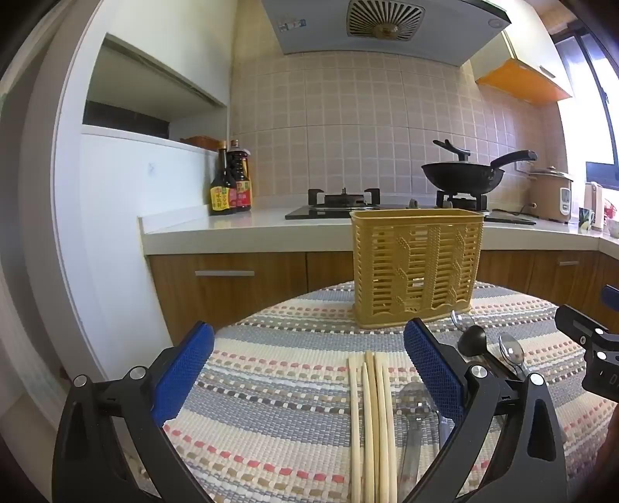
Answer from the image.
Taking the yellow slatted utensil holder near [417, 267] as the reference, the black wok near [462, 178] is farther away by 0.31 meters.
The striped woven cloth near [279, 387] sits 0.21 meters from the camera.
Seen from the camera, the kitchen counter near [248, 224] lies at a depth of 0.47 meters.
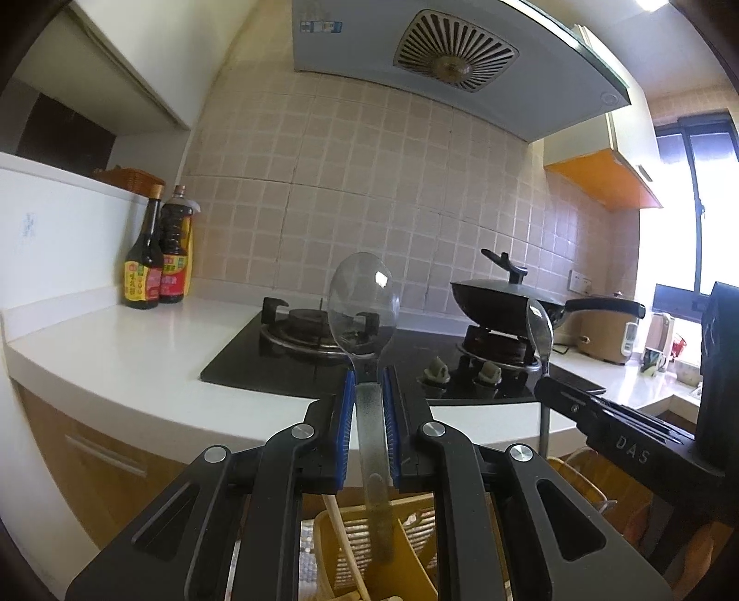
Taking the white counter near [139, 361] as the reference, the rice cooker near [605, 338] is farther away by 0.49 meters.
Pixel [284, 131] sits 0.69 meters from the camera.
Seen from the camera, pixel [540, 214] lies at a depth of 0.89 meters.
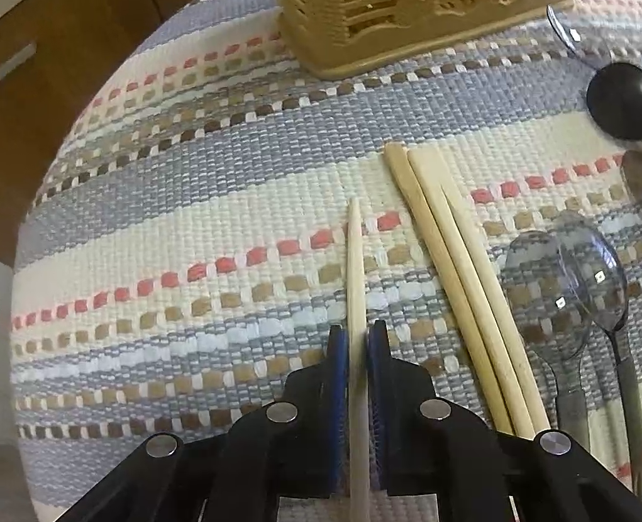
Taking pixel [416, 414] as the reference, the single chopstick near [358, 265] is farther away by 0.06 meters.
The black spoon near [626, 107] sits 0.12 meters from the camera.
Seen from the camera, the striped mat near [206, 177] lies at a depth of 0.16 meters.
